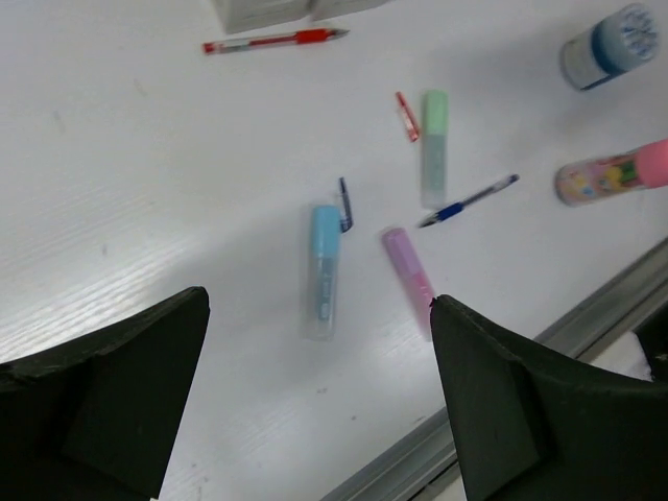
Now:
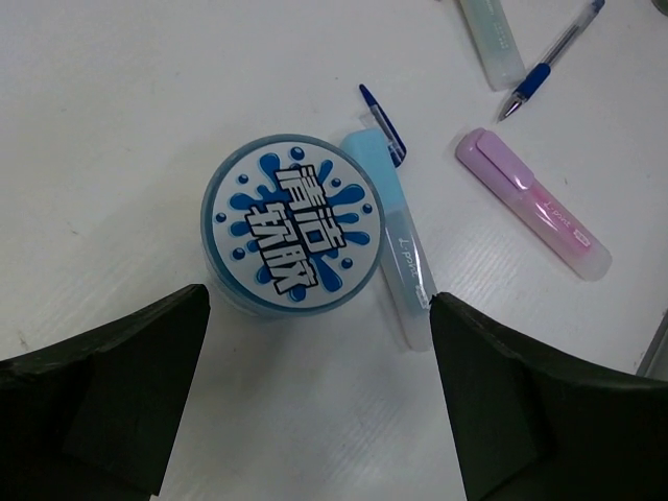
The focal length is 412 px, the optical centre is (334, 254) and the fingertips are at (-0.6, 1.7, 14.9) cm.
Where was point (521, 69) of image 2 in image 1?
[443, 202]
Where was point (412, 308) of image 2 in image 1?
[317, 315]
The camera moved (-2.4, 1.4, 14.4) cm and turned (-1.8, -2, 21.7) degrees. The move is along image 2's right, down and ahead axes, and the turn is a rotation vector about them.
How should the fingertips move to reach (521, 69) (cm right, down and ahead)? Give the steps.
Match in image 1: (443, 202)
Lens distortion: small
Corrected for the turn = (443, 202) rotated by (1.8, 2, -21.7) degrees = (429, 149)
Parallax in x = 429 - 521 = -92 px
Pixels from centre = 429 - 334 = 95 px
Depth = (focal length * move right - pixels from centre * move ahead) / parallax = (412 * (-2.4) - 95 * 14.4) / (-92) = (-988.8 - 1368) / (-92) = -2356.8 / (-92) = 25.6 cm
Right of the camera ~ 11.8 cm
Down from the camera ~ -11.7 cm
Offset = (right, down, depth) - fingertips = (11.8, -11.7, 25.6) - (-0.6, 1.7, 14.9) = (12.4, -13.4, 10.7) cm
If I closed now, would that point be between the fingertips? no
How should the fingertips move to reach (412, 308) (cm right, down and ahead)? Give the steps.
Match in image 1: (317, 315)
Lens distortion: small
Corrected for the turn = (317, 315) rotated by (1.8, 2, -21.7) degrees = (352, 301)
Parallax in x = 352 - 412 = -60 px
Pixels from centre = 352 - 334 = 18 px
Depth = (focal length * move right - pixels from centre * move ahead) / parallax = (412 * (-2.4) - 18 * 14.4) / (-60) = (-988.8 - 259.2) / (-60) = -1248 / (-60) = 20.8 cm
Right of the camera = (x - centre x) * depth / focal length = (412 - 334) * 20.8 / 412 = 3.9 cm
Down from the camera = (y - centre y) * depth / focal length = (308 - 254) * 20.8 / 412 = 2.7 cm
Offset = (right, down, depth) - fingertips = (3.9, 2.7, 20.8) - (-0.6, 1.7, 14.9) = (4.5, 1.0, 5.9) cm
If I closed now, would that point be between the fingertips? no
